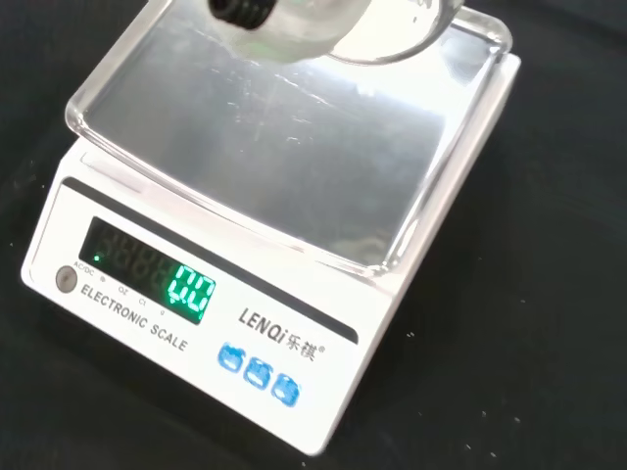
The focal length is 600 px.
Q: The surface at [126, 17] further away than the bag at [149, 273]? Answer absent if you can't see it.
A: absent
